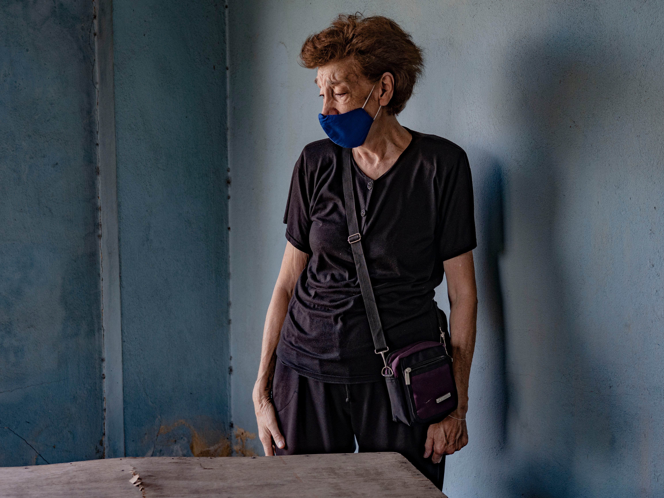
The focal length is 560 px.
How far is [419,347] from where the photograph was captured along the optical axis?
1.40 m

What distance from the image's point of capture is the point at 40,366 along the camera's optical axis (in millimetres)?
2521

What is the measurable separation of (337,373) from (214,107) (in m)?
1.92

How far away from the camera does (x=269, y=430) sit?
62.9 inches

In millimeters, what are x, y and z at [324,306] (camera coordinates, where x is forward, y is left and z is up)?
(1512, 19, -154)

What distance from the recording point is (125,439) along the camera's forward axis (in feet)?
8.95

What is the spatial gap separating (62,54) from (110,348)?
54.3 inches

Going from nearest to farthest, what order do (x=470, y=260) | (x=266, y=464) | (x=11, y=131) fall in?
(x=266, y=464) → (x=470, y=260) → (x=11, y=131)

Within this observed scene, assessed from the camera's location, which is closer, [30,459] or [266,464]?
[266,464]

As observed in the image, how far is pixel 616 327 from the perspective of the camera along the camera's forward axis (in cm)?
137

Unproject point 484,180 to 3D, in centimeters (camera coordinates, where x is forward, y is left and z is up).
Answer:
(172, -47, 21)

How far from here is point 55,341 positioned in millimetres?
2560

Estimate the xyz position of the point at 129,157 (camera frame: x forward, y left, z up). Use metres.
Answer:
(2.68, 0.97, 0.44)

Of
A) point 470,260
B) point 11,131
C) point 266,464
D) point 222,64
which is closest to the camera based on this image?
point 266,464

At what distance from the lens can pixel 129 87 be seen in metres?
2.67

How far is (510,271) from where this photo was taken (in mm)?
1642

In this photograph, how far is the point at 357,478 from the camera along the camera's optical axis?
3.88 feet

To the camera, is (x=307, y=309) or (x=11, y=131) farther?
(x=11, y=131)

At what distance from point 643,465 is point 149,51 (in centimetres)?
260

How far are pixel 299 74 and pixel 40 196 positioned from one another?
1.28m

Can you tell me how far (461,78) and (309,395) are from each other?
1.07 metres

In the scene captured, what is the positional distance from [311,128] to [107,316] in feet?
4.37

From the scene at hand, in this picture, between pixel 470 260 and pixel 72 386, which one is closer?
pixel 470 260
